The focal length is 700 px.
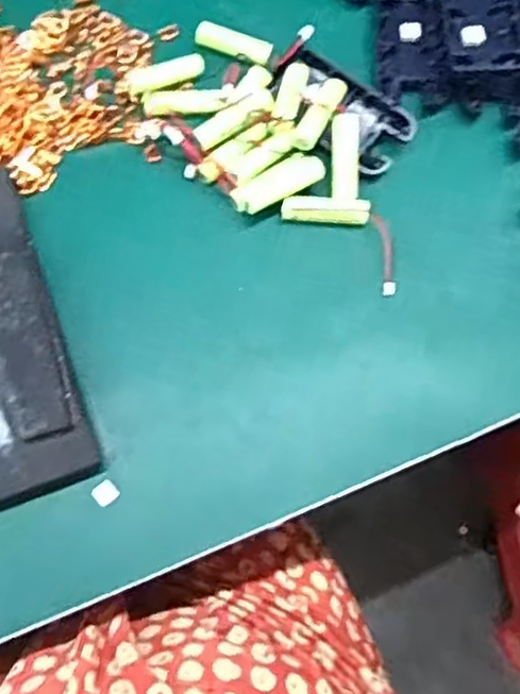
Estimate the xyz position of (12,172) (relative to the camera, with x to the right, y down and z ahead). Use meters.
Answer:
(-0.154, -0.109, 0.416)

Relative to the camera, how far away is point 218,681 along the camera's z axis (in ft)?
1.26

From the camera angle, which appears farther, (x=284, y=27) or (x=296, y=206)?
(x=284, y=27)

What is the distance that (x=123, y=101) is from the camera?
1.423 ft

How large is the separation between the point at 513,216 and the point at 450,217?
0.04 metres

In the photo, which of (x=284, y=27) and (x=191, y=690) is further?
(x=284, y=27)

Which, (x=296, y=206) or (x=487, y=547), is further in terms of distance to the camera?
(x=487, y=547)

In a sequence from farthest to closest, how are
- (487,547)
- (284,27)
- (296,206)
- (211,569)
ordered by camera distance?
1. (487,547)
2. (211,569)
3. (284,27)
4. (296,206)

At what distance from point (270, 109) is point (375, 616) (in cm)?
86.1

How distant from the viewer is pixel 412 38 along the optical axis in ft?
1.52

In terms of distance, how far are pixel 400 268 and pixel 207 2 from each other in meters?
0.23

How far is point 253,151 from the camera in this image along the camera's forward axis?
1.382 ft

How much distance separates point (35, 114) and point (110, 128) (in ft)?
0.16

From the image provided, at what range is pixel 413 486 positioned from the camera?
3.578 ft

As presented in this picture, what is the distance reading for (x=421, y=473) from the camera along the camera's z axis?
109.3cm

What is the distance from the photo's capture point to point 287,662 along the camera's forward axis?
1.355ft

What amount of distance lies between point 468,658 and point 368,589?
15.8cm

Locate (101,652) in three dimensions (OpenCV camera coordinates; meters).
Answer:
(-0.090, 0.171, 0.400)

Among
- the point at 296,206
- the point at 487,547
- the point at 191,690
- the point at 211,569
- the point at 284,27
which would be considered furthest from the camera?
the point at 487,547

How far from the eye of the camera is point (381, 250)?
419 mm

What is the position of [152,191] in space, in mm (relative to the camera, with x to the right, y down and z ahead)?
(-67, -97, 425)

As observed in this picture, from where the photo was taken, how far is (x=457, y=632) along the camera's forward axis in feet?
3.48

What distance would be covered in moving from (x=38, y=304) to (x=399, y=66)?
0.28 metres
